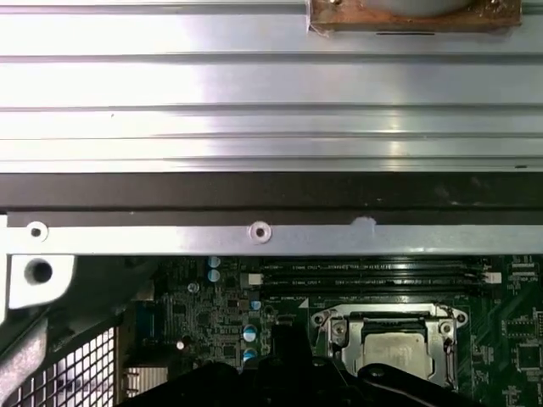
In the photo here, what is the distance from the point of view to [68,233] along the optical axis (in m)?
0.074

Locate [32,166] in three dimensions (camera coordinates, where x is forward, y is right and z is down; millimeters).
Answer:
(250, -178, -30)

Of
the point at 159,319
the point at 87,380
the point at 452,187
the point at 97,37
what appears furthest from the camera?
the point at 97,37

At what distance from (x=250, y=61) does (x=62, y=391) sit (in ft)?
0.751

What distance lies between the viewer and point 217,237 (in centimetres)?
7.4

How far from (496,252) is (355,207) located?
0.033 metres

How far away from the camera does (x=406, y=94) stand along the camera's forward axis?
0.833 ft

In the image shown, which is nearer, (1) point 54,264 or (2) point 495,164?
(1) point 54,264

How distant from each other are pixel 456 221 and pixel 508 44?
262mm

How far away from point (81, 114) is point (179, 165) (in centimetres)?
8.3

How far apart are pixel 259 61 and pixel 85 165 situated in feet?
0.501

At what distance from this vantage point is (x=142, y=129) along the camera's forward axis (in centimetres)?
25.3

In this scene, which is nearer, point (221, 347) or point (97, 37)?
point (221, 347)

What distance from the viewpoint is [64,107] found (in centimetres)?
25.1

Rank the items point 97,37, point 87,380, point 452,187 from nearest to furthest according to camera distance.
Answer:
point 452,187 < point 87,380 < point 97,37

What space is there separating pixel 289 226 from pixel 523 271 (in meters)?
0.225

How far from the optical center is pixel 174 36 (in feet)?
0.824

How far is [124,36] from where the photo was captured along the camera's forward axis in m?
0.251

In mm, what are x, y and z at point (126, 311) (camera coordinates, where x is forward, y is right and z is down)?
(193, -83, 60)

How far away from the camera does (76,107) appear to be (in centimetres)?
25.1

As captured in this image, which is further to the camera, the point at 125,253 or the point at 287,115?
the point at 287,115

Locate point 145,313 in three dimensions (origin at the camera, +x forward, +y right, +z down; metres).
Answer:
(0.212, -0.078, 0.067)

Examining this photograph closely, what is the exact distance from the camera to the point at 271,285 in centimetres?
21.7
